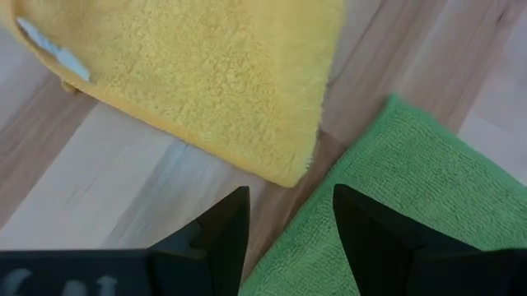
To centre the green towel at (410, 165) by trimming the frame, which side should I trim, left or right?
left
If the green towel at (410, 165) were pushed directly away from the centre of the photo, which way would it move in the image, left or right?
right
